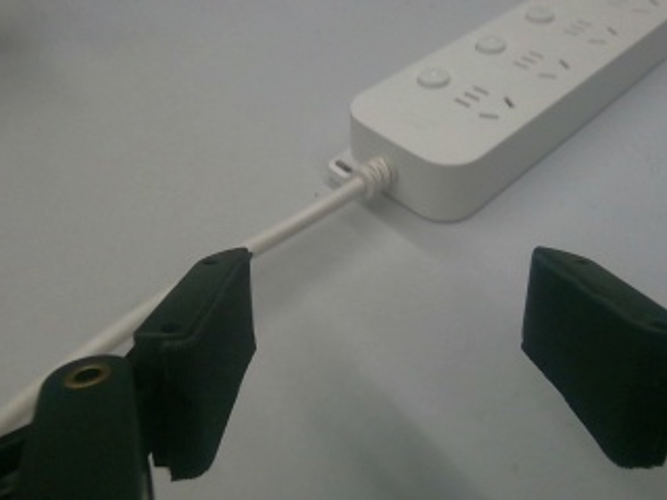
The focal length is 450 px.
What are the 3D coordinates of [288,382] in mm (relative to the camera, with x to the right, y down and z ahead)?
(-15, 44, 150)

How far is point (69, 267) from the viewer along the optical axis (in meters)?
0.191

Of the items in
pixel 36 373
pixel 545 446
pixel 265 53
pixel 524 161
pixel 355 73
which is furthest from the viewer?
pixel 265 53

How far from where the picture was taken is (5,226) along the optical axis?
0.211 m

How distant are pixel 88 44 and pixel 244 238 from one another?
25.0 centimetres

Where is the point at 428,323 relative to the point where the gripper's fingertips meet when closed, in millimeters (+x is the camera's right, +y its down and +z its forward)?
(23, 20, 48)

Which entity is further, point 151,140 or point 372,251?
point 151,140

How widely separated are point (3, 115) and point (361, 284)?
25.7cm

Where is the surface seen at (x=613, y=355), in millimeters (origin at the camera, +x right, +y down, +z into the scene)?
(45, 17, 72)

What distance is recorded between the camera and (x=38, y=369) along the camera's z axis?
0.526 feet

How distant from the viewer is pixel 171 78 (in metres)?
0.291

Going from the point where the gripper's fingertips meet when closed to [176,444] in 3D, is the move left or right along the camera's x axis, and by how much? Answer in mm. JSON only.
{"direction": "left", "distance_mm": 35}

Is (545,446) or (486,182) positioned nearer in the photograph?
(545,446)

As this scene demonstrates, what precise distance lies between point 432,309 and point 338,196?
2.17 inches

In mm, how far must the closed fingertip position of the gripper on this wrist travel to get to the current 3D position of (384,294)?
58

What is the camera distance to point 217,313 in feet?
0.254

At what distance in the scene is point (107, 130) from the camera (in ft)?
0.845

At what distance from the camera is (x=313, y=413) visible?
14.2 cm

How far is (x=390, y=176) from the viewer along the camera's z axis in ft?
0.610

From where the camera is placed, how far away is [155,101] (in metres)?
0.275

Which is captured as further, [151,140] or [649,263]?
[151,140]

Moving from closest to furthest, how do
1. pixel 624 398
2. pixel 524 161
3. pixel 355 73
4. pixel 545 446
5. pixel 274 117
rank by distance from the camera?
pixel 624 398
pixel 545 446
pixel 524 161
pixel 274 117
pixel 355 73

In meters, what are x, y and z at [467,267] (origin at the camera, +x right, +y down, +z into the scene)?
(0.052, 0.007, 0.174)

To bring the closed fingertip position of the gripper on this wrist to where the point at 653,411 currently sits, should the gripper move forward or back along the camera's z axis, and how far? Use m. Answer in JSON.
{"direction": "back", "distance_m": 0.044}

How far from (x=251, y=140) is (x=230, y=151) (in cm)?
1.3
